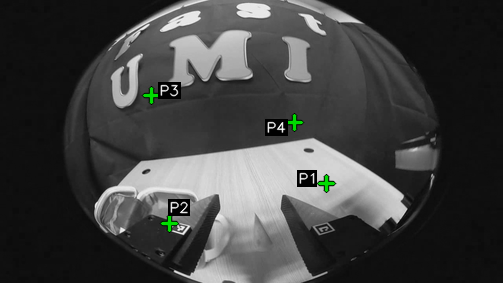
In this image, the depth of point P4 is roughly 64.3 cm.
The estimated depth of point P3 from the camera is 40.1 cm.
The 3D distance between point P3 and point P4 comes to 74.5 cm.
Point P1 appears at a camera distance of 35.6 cm.
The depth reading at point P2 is 6.0 cm.
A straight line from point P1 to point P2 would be 44.6 cm long.
